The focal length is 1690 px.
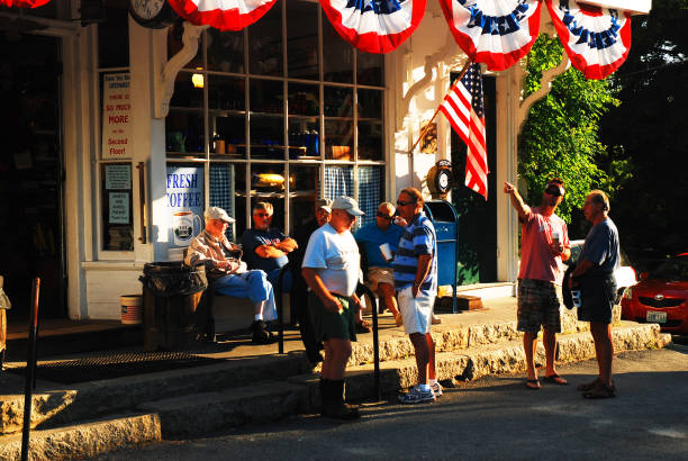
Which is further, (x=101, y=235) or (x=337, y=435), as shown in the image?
(x=101, y=235)

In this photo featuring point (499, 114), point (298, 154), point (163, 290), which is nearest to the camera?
point (163, 290)

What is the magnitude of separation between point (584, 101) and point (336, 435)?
15700 mm

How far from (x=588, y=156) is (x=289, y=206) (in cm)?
1010

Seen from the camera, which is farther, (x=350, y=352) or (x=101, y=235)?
(x=101, y=235)

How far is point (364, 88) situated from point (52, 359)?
7417 mm

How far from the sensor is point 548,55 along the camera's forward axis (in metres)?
25.8

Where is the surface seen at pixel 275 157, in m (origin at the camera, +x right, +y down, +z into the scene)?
(-0.78, -0.83, 19.38)

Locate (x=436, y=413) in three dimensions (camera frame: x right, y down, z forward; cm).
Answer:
(78, 154, 1429)

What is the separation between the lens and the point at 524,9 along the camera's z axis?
61.4 feet

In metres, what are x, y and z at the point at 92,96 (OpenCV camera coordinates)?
(-2.59, -1.38, 17.42)

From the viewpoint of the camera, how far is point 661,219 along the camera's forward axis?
4276 centimetres

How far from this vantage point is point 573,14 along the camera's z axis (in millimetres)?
20061

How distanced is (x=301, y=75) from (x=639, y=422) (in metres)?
7.60

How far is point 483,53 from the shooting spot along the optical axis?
1817cm

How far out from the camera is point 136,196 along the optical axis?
17.1 metres

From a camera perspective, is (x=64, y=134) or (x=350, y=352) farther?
(x=64, y=134)

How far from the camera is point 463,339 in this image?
1830cm

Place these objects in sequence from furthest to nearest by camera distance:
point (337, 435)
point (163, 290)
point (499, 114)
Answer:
1. point (499, 114)
2. point (163, 290)
3. point (337, 435)

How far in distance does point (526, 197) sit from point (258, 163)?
8471 millimetres

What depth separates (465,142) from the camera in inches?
832

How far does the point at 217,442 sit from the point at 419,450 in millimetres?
1533

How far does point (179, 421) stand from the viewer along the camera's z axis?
501 inches
